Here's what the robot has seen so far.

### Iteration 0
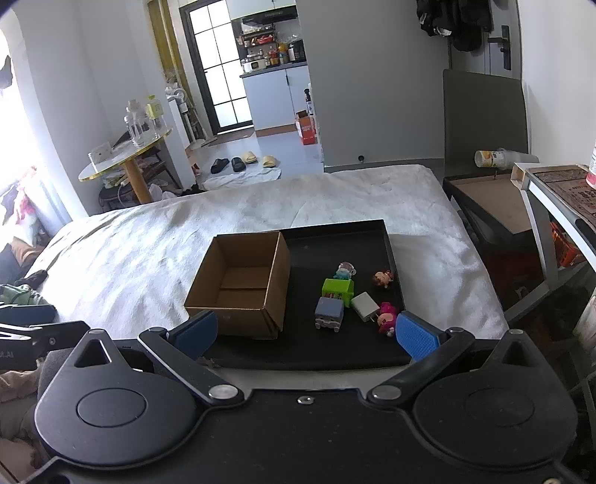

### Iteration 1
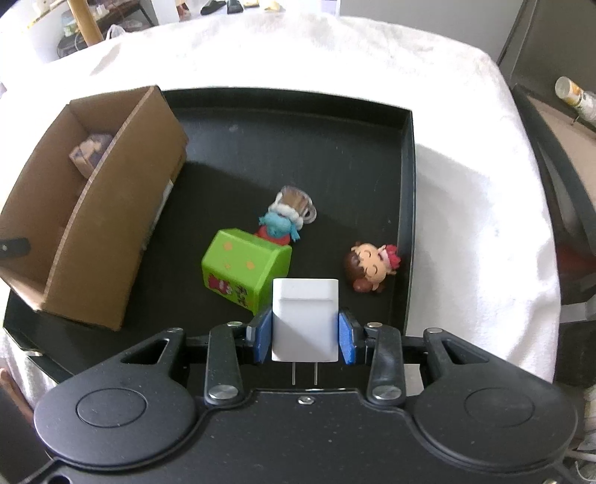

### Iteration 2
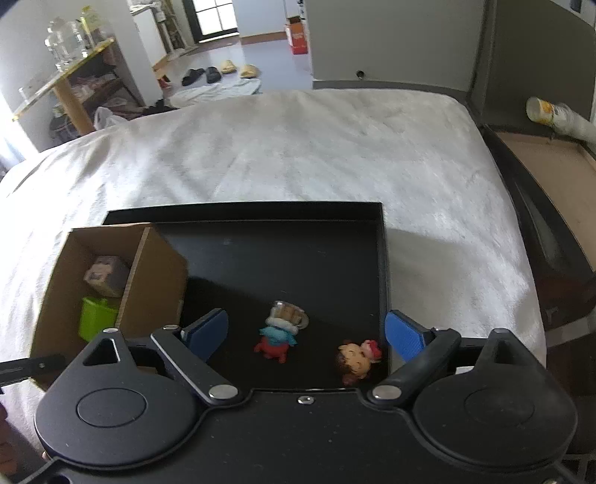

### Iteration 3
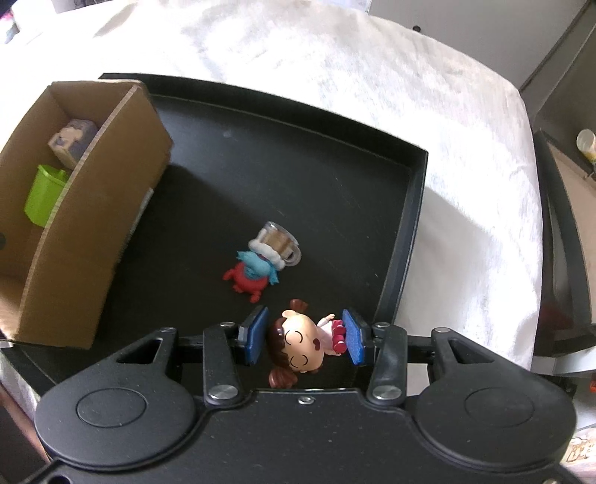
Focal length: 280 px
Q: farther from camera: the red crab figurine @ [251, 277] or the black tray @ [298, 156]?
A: the black tray
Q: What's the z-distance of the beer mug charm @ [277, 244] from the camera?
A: 208 millimeters
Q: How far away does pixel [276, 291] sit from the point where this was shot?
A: 215 millimeters
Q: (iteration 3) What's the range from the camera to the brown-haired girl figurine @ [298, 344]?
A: 115 millimeters
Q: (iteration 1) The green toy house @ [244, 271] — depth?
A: 179 millimeters
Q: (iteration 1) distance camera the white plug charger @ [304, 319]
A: 126 millimeters
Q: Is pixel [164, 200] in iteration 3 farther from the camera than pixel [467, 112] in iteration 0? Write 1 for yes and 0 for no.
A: 0
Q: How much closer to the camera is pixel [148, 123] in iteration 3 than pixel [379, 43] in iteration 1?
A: 203 millimeters
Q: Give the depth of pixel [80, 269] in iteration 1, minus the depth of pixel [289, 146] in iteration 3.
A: -112 millimeters
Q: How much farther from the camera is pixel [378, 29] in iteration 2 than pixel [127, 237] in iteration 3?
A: 862 millimeters
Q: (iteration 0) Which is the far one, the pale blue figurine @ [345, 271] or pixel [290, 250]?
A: pixel [290, 250]
